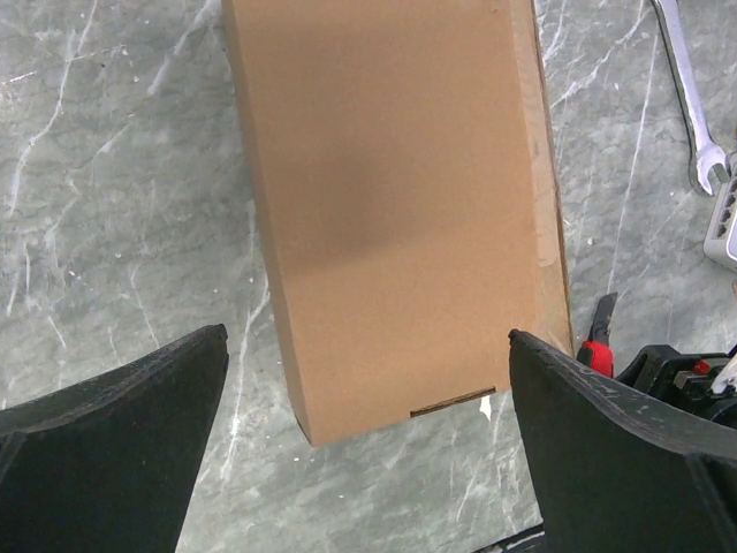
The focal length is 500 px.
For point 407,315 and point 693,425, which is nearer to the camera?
point 693,425

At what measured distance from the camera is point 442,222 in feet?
0.96

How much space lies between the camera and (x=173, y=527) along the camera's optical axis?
11.5 centimetres

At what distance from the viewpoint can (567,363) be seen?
10.9 centimetres

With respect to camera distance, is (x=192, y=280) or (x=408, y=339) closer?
(x=408, y=339)

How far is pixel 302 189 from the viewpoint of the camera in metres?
0.27

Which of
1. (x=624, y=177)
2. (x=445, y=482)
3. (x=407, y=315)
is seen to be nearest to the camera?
(x=407, y=315)

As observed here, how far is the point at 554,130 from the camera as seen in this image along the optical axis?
0.39 meters

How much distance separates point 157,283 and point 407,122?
179 mm

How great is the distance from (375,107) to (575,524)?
23.4 centimetres

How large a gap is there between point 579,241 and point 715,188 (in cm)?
16.0

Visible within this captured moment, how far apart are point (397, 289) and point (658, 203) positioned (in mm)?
282

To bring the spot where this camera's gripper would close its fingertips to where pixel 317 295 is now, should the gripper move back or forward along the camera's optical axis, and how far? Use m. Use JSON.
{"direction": "forward", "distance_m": 0.123}

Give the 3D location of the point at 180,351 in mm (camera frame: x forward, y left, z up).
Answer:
(119, 45, -18)

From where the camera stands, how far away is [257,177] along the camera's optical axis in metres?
0.28

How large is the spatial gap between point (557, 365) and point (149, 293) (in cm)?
26.5

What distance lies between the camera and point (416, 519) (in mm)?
369

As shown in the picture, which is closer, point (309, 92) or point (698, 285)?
point (309, 92)

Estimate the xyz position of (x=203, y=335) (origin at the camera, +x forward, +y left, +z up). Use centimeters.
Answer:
(13.4, 4.4, -1.6)

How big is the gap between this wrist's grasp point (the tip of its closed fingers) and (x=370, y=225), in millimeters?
138

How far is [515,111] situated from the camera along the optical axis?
30.4cm

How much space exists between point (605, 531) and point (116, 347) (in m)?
0.29

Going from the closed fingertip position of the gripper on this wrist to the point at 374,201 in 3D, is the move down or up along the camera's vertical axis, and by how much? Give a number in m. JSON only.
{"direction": "up", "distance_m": 0.061}

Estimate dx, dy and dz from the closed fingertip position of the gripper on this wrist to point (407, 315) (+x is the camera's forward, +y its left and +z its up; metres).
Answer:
(0.140, -0.023, -0.004)

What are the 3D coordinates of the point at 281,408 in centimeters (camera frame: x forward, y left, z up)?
(33.5, 5.8, -8.8)

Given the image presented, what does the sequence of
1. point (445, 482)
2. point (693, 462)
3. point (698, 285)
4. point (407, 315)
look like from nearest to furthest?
point (693, 462) < point (407, 315) < point (445, 482) < point (698, 285)

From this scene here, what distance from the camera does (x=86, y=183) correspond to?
11.56 inches
